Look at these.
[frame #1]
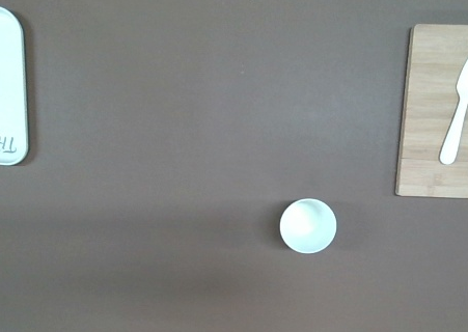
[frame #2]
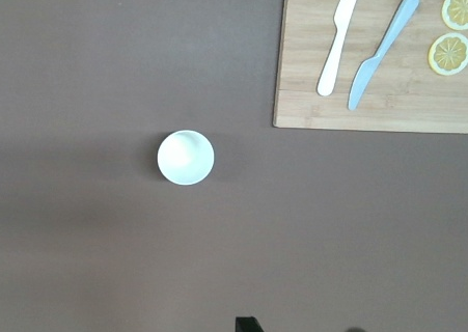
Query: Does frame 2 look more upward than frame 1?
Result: no
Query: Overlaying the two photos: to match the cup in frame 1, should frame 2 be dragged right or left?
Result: right
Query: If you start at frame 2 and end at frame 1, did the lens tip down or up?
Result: up
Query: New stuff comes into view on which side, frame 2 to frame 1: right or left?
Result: left
